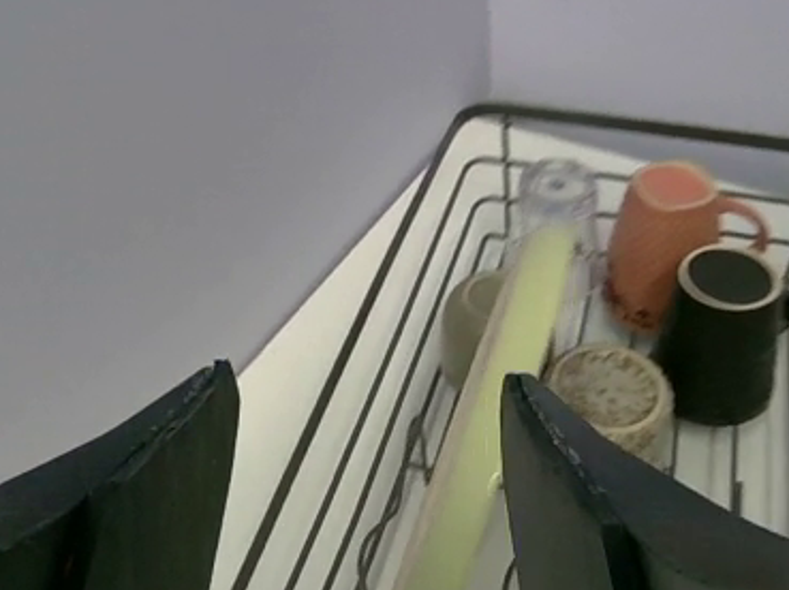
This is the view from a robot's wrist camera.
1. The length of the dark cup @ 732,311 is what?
About 9.5 cm.
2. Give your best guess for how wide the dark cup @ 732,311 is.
About 5.8 cm.
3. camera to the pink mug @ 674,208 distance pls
About 45.2 cm.
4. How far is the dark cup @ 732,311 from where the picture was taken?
About 40.8 cm.
